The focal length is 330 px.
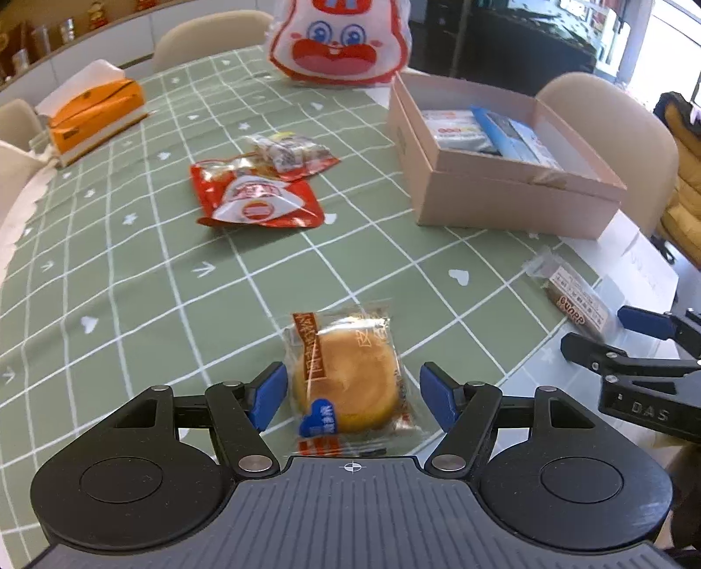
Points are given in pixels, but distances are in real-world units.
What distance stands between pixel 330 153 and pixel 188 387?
24.4cm

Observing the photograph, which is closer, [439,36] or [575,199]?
[575,199]

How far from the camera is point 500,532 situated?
0.128 feet

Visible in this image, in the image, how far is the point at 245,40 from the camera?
66.4 centimetres

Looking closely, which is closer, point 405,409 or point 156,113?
point 405,409

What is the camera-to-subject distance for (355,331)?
0.151m

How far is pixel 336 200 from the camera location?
0.260 metres

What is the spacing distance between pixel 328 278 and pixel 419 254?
0.067m

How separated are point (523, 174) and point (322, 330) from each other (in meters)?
0.183

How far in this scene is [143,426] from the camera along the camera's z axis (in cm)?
7.2

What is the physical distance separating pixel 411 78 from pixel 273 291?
29.2cm

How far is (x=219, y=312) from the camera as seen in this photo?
0.190m

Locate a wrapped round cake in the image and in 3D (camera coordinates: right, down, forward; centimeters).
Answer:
(346, 381), at (-0.2, 4.0, 13.8)

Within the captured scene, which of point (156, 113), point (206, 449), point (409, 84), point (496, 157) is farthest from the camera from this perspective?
point (156, 113)

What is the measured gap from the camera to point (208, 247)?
22.3 cm

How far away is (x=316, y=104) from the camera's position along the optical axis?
1.242 ft

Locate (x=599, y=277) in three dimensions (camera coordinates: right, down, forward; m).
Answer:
(0.219, -0.010, 0.229)

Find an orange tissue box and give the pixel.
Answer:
(94, 114)

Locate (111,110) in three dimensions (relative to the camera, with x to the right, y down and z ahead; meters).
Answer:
(-0.343, -0.256, 0.321)
